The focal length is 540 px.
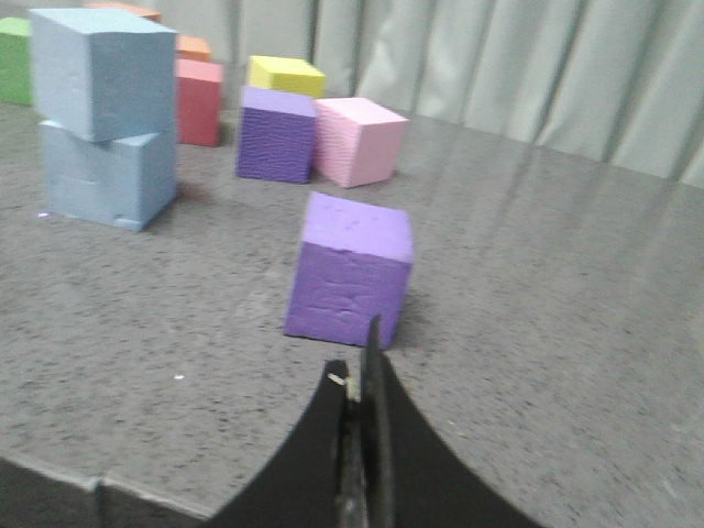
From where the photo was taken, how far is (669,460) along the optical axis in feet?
0.88

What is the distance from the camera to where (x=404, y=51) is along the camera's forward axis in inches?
27.89

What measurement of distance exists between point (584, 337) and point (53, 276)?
0.32 metres

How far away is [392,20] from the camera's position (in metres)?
0.70

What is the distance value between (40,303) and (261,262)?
124 mm

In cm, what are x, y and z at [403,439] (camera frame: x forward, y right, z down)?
(8.1, 0.8, 2.8)

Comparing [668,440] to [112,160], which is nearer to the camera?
[668,440]

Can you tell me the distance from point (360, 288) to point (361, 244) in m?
0.02

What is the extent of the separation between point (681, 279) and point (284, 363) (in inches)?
14.04

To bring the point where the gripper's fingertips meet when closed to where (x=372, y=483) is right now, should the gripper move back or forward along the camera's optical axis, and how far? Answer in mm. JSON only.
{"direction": "back", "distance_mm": 29}

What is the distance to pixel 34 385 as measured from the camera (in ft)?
0.76

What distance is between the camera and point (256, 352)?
27.5 centimetres

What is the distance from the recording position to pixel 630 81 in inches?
26.15

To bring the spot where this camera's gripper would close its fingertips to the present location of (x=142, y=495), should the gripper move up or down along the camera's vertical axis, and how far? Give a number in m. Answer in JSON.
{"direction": "down", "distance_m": 0.057}

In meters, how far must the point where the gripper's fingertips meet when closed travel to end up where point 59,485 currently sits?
0.15

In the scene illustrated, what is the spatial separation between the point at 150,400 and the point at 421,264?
212 millimetres

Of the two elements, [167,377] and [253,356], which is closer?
[167,377]

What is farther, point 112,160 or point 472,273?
point 472,273

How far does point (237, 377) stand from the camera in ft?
0.85

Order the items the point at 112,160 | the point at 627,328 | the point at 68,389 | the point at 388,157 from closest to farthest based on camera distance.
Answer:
the point at 68,389
the point at 112,160
the point at 627,328
the point at 388,157

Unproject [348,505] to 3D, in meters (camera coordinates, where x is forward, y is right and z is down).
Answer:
(0.069, 0.000, 0.032)

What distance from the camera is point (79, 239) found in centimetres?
33.1

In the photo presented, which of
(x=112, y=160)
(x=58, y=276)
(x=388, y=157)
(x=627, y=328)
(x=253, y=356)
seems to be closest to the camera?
(x=253, y=356)

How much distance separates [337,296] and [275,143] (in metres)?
0.21

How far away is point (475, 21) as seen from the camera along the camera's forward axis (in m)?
0.67

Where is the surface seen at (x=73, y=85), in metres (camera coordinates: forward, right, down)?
(0.302, -0.152, -0.092)

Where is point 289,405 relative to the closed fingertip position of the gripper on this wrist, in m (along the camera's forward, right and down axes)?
(0.133, -0.030, 0.039)
